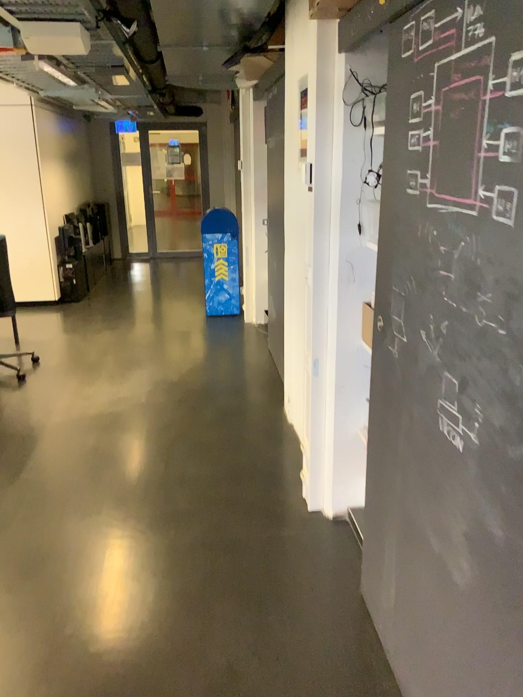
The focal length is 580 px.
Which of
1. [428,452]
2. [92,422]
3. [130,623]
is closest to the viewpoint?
[428,452]

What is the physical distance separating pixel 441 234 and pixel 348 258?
964 mm

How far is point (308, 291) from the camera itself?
7.94 feet

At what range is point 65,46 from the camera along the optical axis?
288 centimetres

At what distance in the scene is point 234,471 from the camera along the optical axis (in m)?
3.00

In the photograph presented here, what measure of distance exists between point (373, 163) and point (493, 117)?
105cm

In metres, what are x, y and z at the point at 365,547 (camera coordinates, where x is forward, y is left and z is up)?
(2.14, -0.39, -0.76)

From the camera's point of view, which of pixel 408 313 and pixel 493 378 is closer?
pixel 493 378

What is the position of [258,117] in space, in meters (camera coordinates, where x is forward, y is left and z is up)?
(4.36, 0.01, 1.69)

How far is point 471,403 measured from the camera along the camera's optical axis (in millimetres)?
1185

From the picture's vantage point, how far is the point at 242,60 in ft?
12.7

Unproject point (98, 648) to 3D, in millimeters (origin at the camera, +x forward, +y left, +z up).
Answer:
(1913, 536, -1014)

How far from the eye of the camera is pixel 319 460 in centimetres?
258

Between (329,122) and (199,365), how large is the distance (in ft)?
8.64

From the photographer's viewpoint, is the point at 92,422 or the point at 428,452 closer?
the point at 428,452

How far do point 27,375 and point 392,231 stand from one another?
339cm

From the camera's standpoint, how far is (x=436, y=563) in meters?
1.41

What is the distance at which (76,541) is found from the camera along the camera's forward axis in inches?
96.1

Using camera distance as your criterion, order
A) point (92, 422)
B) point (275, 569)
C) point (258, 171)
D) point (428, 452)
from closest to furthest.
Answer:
point (428, 452)
point (275, 569)
point (92, 422)
point (258, 171)

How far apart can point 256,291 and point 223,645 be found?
11.1 ft

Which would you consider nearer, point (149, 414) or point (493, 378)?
point (493, 378)

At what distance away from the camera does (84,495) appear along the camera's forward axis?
9.12ft

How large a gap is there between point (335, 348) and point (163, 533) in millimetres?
1084
